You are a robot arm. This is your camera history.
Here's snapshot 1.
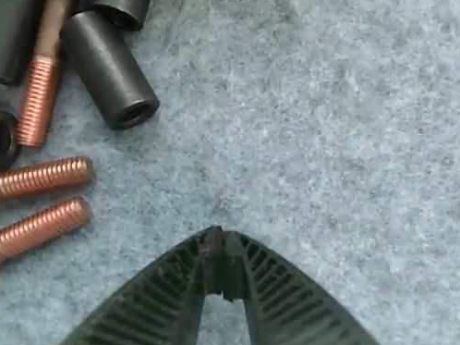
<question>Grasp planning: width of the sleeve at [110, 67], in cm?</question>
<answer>1.7 centimeters</answer>
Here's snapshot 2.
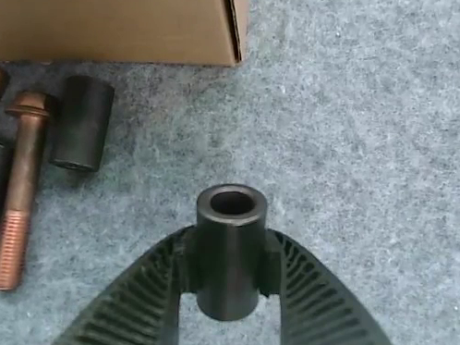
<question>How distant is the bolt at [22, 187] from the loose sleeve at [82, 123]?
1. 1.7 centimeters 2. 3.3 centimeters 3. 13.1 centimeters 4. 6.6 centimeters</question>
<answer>2</answer>
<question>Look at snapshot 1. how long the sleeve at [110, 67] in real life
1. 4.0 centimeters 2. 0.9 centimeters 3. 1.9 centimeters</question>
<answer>1</answer>
